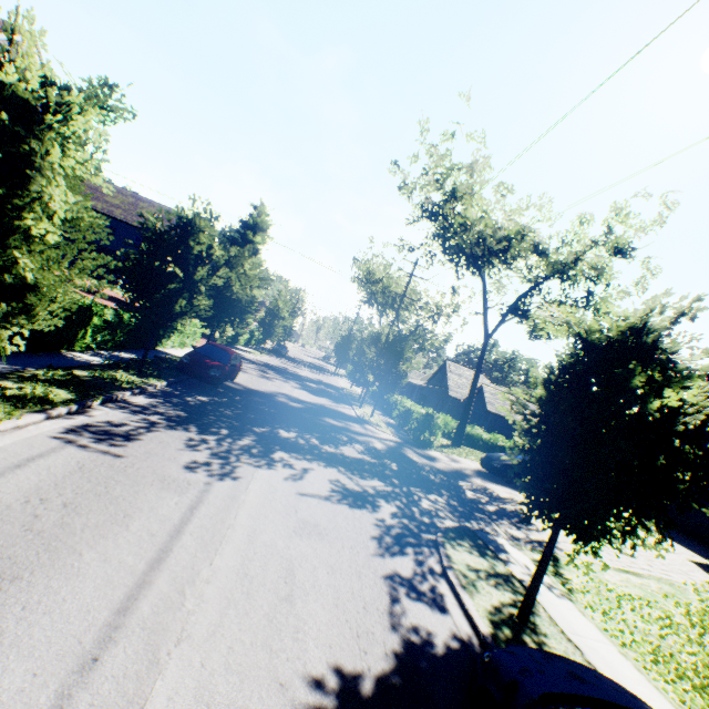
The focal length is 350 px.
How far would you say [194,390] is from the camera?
554 inches

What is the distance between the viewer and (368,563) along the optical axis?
6641 mm

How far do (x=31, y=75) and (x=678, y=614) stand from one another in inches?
678

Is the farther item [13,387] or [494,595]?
[13,387]

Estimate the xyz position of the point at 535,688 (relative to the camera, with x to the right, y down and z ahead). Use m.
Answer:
(1.81, 3.34, 3.55)

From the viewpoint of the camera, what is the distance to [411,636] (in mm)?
5184

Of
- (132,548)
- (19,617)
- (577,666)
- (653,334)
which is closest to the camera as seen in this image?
(19,617)

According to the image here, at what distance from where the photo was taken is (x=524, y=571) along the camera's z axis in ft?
28.7

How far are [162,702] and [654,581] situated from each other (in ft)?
46.4

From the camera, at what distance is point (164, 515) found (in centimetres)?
573

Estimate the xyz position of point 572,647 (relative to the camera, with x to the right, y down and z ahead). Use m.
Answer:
(3.85, 5.18, 6.27)

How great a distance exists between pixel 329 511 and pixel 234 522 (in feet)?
8.14

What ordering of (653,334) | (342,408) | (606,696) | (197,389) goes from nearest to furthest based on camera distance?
(606,696) < (653,334) < (197,389) < (342,408)

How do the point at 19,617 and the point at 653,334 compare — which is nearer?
the point at 19,617

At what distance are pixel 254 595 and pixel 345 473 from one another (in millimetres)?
6363

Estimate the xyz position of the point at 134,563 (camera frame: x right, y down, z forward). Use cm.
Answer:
(-283, 269, 456)

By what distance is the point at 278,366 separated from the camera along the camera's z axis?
115 feet

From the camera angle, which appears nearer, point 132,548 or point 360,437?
point 132,548

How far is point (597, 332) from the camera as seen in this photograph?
277 inches

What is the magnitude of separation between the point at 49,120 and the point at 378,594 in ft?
29.8

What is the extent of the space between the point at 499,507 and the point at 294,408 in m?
10.1

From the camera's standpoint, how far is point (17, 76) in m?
5.00

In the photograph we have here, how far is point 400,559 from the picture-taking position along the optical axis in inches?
284
